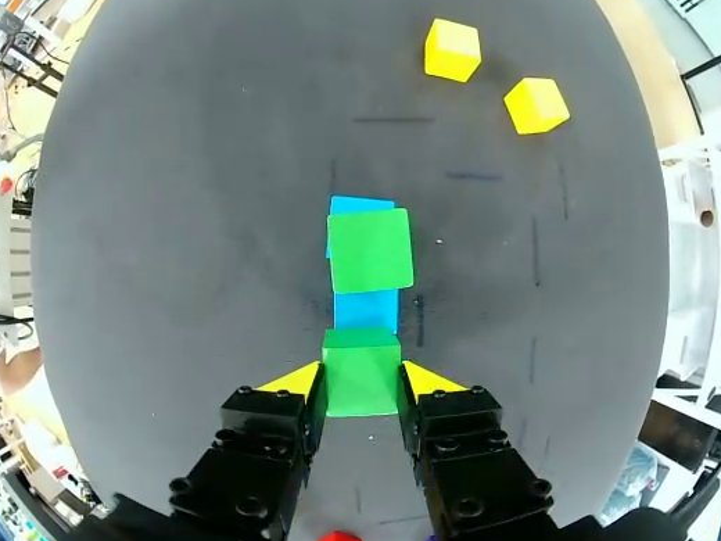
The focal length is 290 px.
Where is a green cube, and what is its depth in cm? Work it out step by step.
Location: (370, 248)
Opposite edges: (331, 254), (411, 247)
Apparent size = sqrt((411 - 331)^2 + (254 - 247)^2) = 80 px
Physical size: about 2.9 cm
Depth = focal length * physical size / apparent size = 290 * 2.9 / 80 = 10.5 cm
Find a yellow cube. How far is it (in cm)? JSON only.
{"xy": [451, 43], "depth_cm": 13.9}
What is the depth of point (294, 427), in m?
0.066
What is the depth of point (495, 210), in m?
0.170
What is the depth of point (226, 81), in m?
0.157
